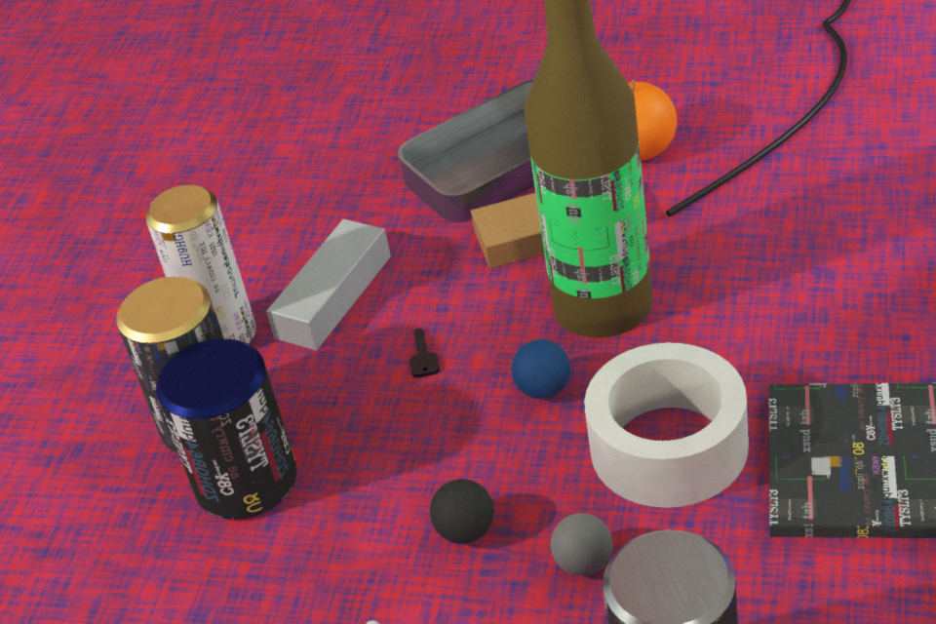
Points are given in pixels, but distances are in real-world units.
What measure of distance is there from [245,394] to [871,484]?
16.23 inches

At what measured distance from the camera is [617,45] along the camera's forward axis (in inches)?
59.82

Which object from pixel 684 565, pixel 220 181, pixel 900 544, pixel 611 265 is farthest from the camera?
pixel 220 181

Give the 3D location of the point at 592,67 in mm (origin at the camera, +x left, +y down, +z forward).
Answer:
(-82, -161, 1106)

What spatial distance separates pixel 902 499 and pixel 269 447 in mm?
417

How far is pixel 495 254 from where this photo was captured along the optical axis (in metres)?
1.31

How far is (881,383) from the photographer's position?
1156 mm

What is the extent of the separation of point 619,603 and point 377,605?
0.22 meters

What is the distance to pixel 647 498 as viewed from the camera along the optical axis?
111.4 cm

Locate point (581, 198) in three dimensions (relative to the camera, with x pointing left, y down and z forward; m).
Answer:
(-0.078, -0.078, 1.154)

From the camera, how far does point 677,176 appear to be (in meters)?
1.37

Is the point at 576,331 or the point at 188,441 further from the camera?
the point at 576,331

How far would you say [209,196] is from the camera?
47.83 inches

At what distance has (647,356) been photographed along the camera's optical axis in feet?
3.79

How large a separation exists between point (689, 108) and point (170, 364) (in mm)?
540

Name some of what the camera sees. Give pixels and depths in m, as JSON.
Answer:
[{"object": "ball", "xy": [461, 511], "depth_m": 1.089}, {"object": "tray", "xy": [472, 157], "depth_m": 1.422}]

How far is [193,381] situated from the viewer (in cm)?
110.8
